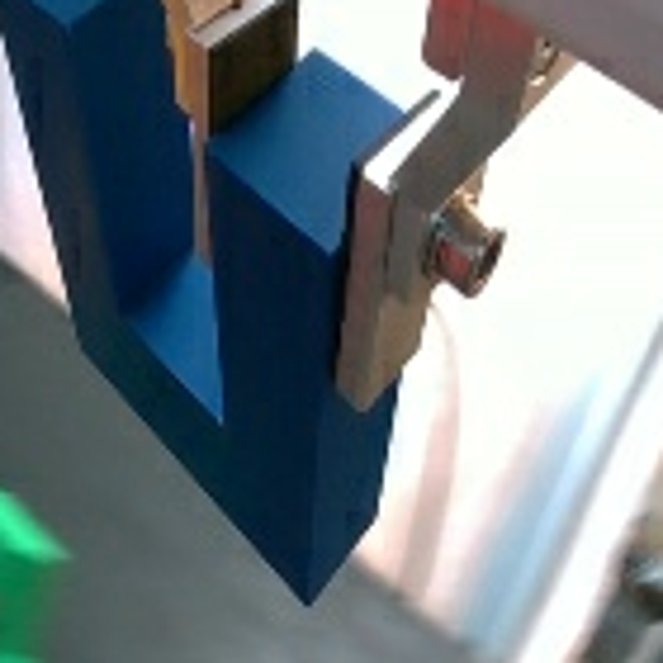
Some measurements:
1. How far off is pixel <149, 542> from whoever took this picture? Use inches. A rough figure will do.
about 21 inches
2. How far do you reckon pixel <262, 87> is from pixel <68, 523>? Use inches. A rough figure will do.
about 18 inches
3. From this vantage point, how far off is pixel <310, 622>? Use inches. A rough figure will do.
about 20 inches
